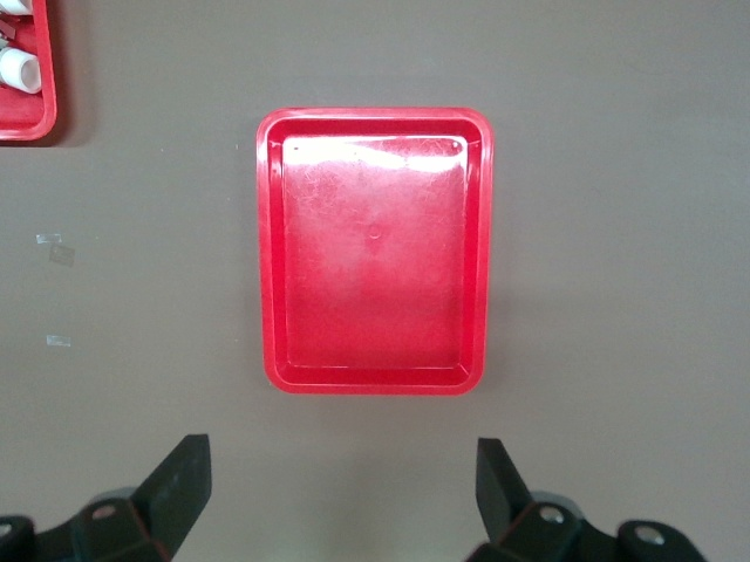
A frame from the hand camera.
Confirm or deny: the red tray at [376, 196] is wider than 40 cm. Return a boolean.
false

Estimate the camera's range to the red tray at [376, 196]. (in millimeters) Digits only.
541

